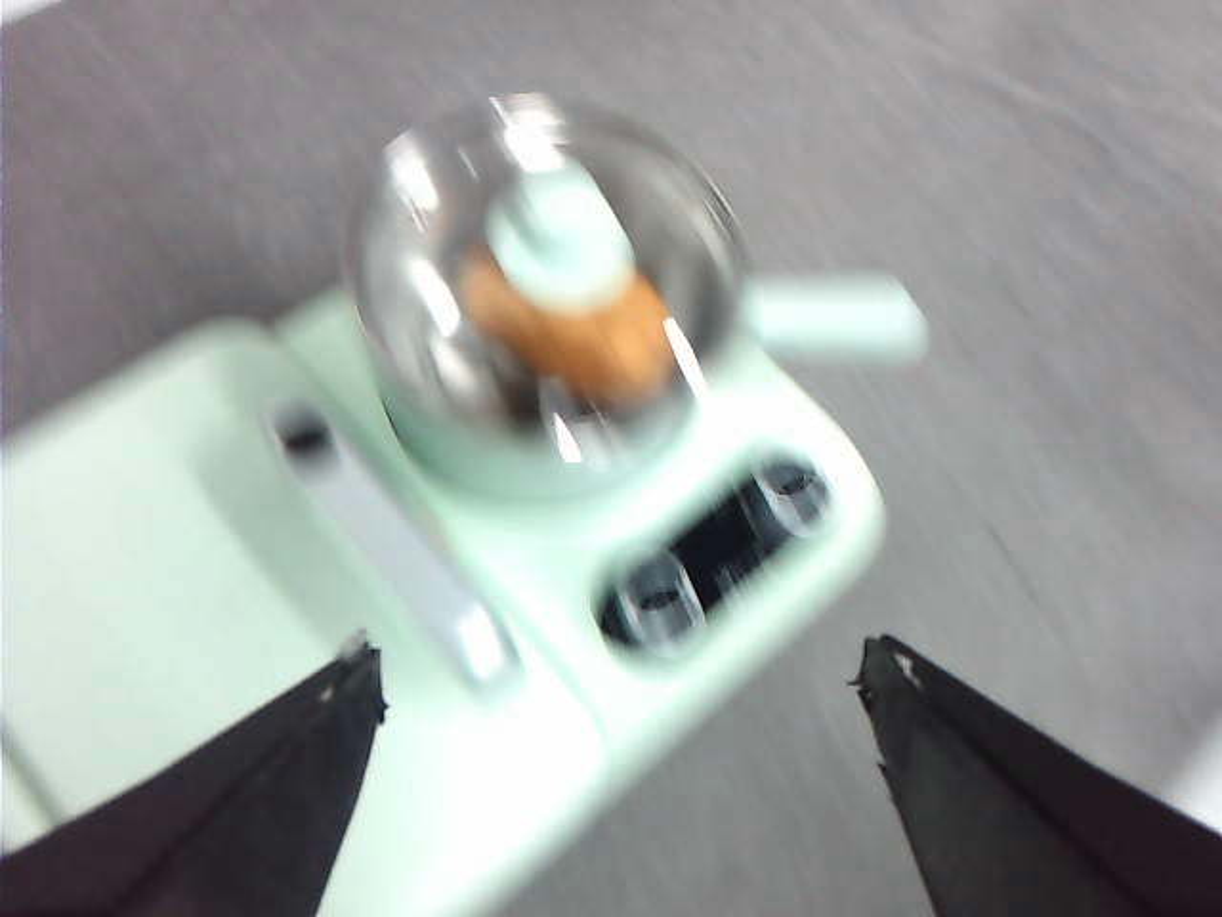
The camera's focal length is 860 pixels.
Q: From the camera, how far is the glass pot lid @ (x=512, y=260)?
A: roughly 12.4 inches
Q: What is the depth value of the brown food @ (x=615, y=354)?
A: roughly 13.4 inches
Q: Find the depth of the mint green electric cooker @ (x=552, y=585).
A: roughly 15.0 inches
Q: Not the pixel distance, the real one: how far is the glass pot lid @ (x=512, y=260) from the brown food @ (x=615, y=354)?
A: roughly 2.2 inches
